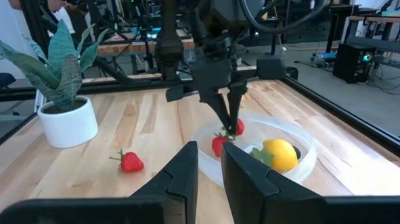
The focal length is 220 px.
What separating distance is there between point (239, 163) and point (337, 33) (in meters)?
4.466

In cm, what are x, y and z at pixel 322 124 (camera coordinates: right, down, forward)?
(26.1, 2.5, 47.1)

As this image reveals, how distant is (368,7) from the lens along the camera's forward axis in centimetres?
323.2

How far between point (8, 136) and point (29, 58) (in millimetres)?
235

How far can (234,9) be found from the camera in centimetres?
25.3

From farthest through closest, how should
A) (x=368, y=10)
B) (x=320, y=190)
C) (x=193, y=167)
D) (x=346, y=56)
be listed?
(x=368, y=10) → (x=346, y=56) → (x=320, y=190) → (x=193, y=167)

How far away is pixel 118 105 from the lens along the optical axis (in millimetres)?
600

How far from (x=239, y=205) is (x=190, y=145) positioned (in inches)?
1.29

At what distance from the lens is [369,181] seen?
1.048 feet

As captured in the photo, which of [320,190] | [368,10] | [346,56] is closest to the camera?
[320,190]

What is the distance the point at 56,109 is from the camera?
0.436 meters

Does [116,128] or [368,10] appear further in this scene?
[368,10]

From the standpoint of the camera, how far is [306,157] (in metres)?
0.302

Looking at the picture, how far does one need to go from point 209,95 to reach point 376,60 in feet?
12.086

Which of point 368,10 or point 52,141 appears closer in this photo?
point 52,141

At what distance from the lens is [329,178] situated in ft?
1.078

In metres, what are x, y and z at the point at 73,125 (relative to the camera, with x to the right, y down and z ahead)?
(-0.244, 0.025, 0.412)

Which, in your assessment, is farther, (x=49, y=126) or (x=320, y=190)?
(x=49, y=126)

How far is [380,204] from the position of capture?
0.036 metres

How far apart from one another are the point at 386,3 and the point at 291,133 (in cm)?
383.9

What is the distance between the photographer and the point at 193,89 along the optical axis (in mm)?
362

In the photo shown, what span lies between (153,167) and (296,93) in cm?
46.7

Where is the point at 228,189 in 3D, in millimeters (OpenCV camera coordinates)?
(12, 33, 93)
